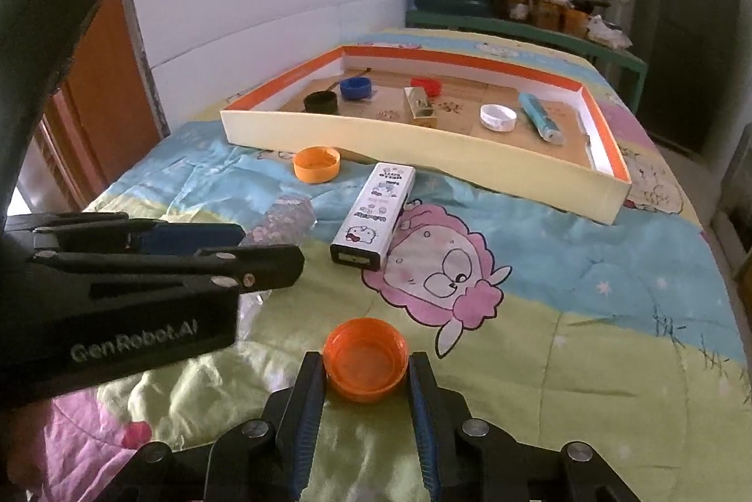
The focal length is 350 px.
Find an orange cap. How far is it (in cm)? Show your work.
Location: (367, 355)
Edges: (334, 328), (394, 388)
Size in pixels = √((394 − 334)² + (388 − 328)²) = 85 px
Actual size ≈ 3.0 cm
Distance from the camera = focal length × actual size ÷ size in pixels = 350 × 3.0 ÷ 85 = 12.4 cm
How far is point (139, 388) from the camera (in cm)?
12.3
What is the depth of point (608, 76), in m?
1.495
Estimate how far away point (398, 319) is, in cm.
14.4
